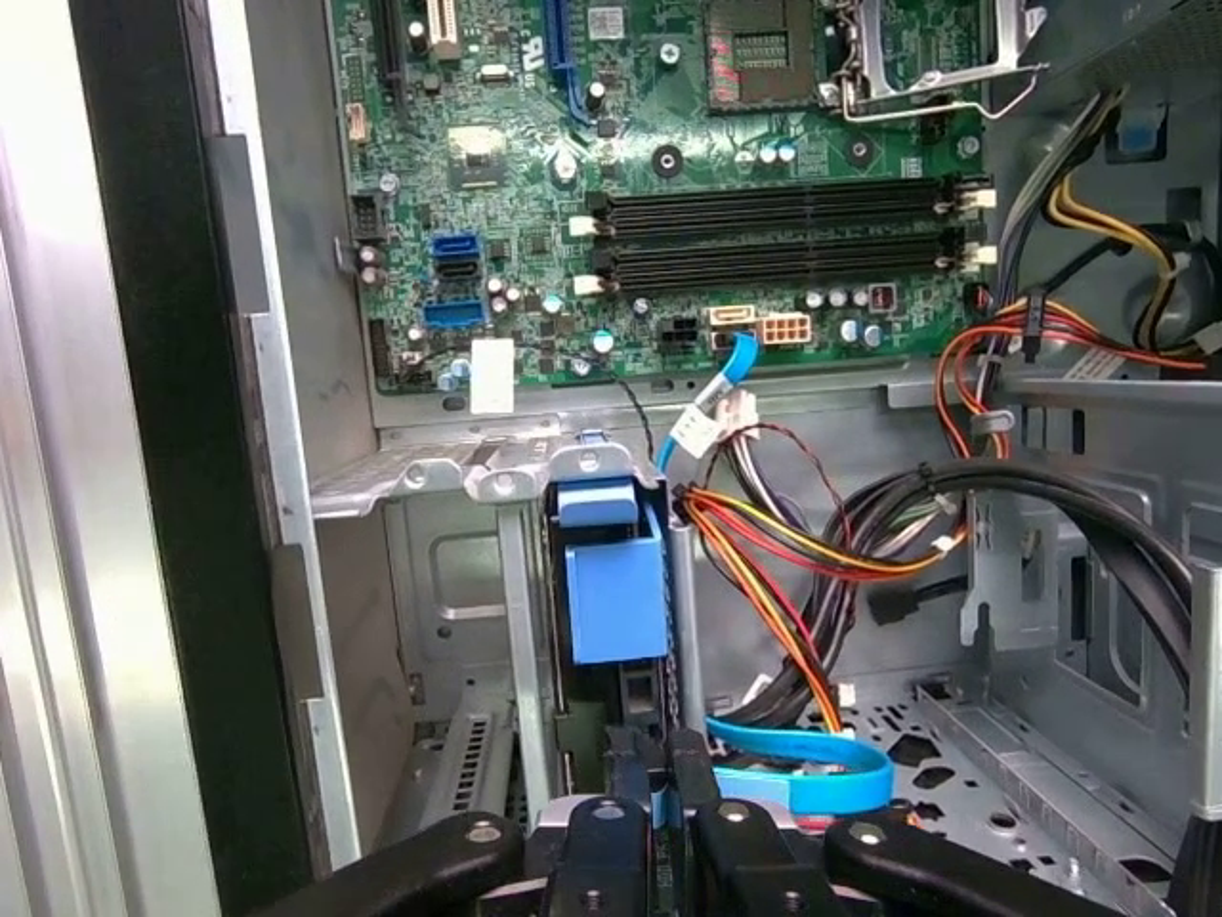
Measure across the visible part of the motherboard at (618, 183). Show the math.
Physical size ≈ 24.2 cm
Edge pixels: (349, 198), (980, 163)
Apparent size = sqrt((980 - 349)^2 + (198 - 163)^2) = 632 px
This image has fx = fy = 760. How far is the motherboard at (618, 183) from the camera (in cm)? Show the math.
Distance from the camera = focal length * physical size / apparent size = 760 * 24.2 / 632 = 29.1 cm
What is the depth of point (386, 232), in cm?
28.0
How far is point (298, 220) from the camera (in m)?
0.23
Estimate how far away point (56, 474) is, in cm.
30.6
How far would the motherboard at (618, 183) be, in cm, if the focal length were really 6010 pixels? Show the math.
Distance from the camera = focal length * physical size / apparent size = 6010 * 24.2 / 632 = 230.1 cm
